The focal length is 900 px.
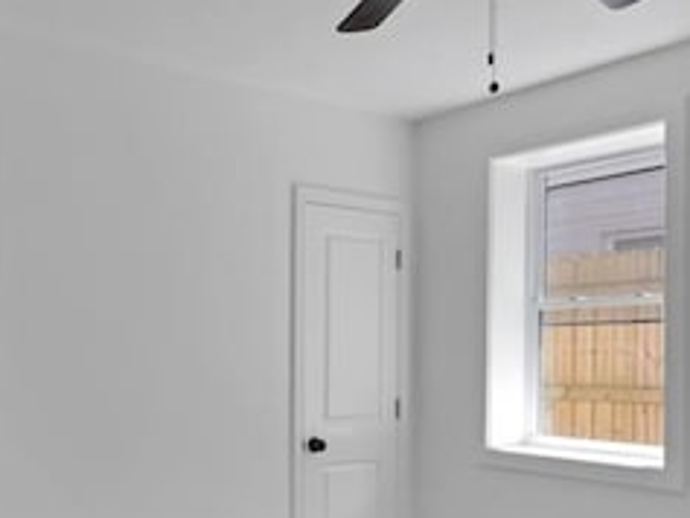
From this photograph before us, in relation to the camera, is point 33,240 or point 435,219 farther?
point 435,219

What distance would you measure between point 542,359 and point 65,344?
88.1 inches

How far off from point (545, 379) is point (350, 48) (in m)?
1.81

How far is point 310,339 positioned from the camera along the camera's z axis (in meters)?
4.14

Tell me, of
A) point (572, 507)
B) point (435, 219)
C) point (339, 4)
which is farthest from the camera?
point (435, 219)

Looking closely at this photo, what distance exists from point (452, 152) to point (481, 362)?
3.33ft

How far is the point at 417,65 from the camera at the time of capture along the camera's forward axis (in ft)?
12.5

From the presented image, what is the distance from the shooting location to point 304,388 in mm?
4085

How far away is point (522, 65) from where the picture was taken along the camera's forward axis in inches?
152

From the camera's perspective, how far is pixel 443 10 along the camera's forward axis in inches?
127

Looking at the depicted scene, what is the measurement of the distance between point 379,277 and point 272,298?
0.66m

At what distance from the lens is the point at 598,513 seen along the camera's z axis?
3744mm

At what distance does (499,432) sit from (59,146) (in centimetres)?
234

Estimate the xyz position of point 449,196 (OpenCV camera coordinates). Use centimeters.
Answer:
(48, -28, 449)

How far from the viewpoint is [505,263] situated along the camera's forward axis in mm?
4339

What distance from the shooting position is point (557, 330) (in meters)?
4.31

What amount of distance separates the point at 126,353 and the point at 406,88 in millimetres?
1696

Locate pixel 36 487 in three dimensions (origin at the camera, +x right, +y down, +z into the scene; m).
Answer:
(-1.15, 0.85, 3.16)

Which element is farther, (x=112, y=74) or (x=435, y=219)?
(x=435, y=219)

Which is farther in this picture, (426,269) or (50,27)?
(426,269)

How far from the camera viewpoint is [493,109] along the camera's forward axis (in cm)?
432

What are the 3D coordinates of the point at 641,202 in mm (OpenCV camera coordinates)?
(1211, -215, 4033)

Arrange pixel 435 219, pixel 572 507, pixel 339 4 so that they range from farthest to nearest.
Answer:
1. pixel 435 219
2. pixel 572 507
3. pixel 339 4
